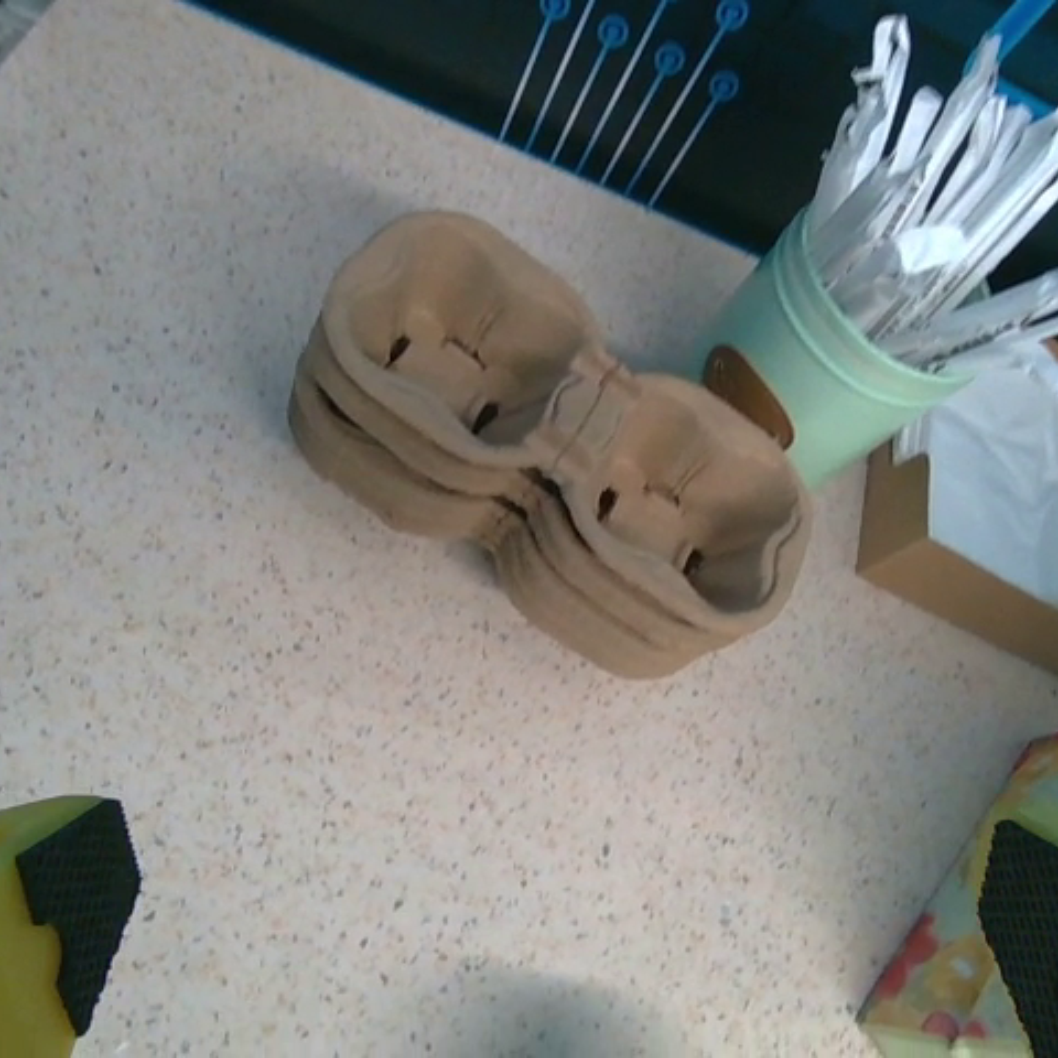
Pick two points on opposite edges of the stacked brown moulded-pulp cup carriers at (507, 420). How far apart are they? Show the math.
True size ≈ 20.9 cm
Edges: (324, 298), (783, 604)
Apparent size = √((783 − 324)² + (604 − 298)²) = 552 px
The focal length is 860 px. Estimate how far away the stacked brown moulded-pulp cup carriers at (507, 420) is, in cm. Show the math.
Depth = focal length × true size / apparent size = 860 × 20.9 / 552 = 32.6 cm
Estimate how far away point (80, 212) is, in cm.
42.0
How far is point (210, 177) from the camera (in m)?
0.46
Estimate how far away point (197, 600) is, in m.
0.36
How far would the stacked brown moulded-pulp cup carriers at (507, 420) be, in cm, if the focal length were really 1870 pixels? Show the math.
Depth = focal length × true size / apparent size = 1870 × 20.9 / 552 = 70.8 cm
